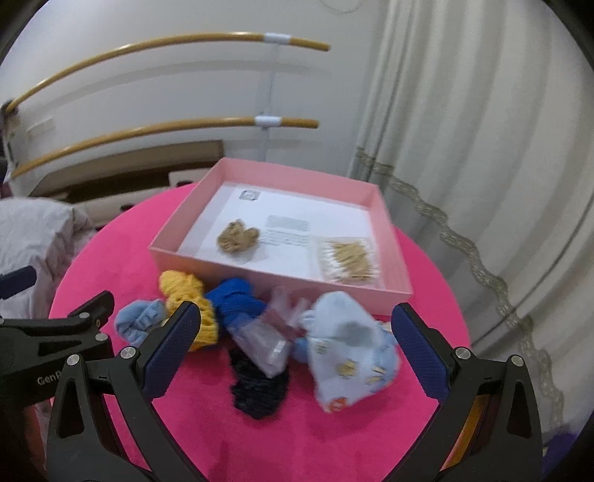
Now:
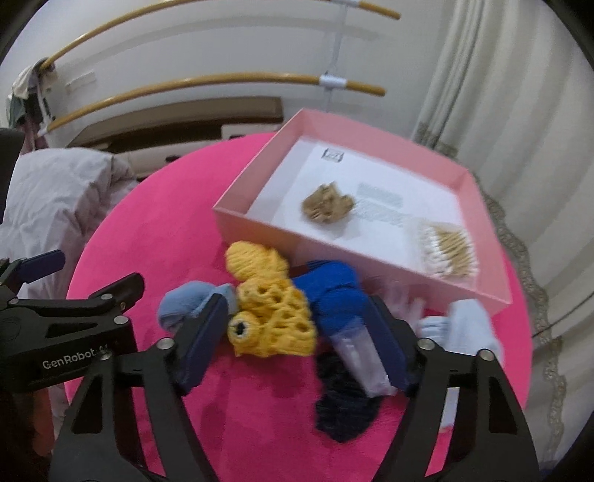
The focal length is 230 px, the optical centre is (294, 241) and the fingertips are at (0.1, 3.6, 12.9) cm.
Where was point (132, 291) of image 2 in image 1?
[105, 310]
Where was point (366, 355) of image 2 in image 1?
[256, 341]
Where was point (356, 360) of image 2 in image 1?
[249, 347]
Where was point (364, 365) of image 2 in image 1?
[255, 349]
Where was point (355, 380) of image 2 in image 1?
[255, 364]
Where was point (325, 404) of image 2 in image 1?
[238, 386]
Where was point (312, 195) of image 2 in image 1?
[224, 231]
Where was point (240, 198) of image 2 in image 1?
[170, 239]
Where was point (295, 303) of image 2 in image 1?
[203, 307]
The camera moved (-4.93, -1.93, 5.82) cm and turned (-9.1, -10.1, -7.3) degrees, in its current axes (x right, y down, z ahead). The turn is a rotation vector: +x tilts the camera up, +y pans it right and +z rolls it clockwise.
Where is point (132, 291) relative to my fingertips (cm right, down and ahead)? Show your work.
In image 1: (105, 310)
Lens distortion: too large to triangulate
Estimated depth ~ 11.0 cm
Right of the camera ~ -9.7 cm
Down from the camera ~ 3.0 cm
From the fingertips = (right, down, depth) - fingertips = (-9.7, 3.0, 11.0) - (0.1, 3.6, 12.9) = (-9.8, -0.6, -1.9) cm
If I closed now, would that point be between the fingertips? no
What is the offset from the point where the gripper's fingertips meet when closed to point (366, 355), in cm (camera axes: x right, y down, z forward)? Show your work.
In image 1: (256, 341)
Lens distortion: too large to triangulate
Estimated depth ~ 12.0 cm
Right of the camera ~ 4.3 cm
Down from the camera ~ 6.8 cm
From the fingertips = (right, down, depth) - fingertips = (4.3, 6.8, 12.0) - (0.1, 3.6, 12.9) = (4.2, 3.2, -0.9) cm
If I closed now, would that point be between the fingertips? no
